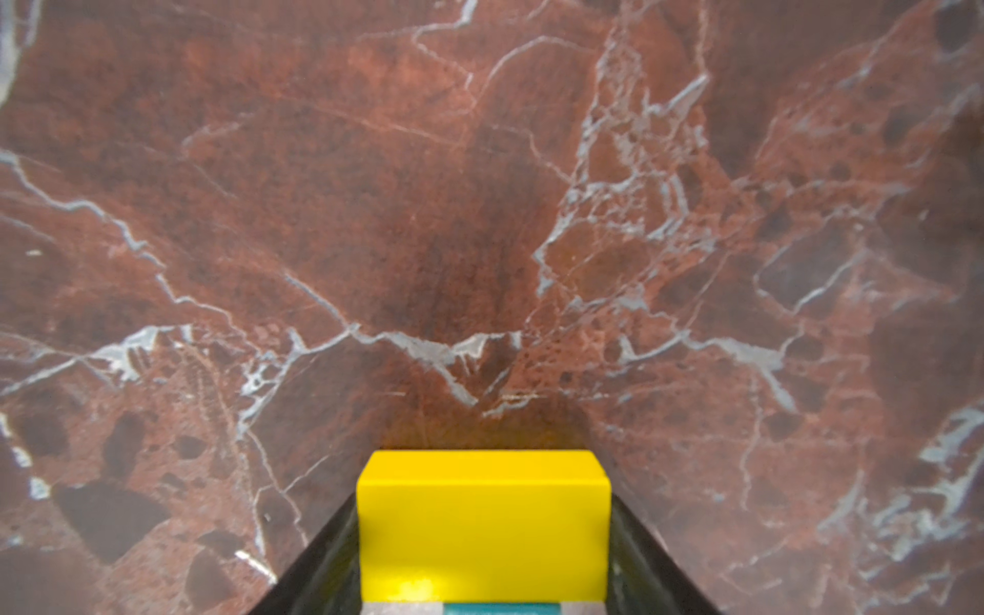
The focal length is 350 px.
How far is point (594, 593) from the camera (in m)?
0.082
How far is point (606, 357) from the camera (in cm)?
9.4
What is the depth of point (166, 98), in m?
0.089
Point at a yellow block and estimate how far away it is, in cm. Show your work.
Location: (483, 526)
Edges: (359, 526), (608, 526)
Apparent span = 608 - 359 = 249 px
Actual span ~ 5.9 cm
Depth = focal length * actual span / apparent span = 350 * 5.9 / 249 = 8.3 cm
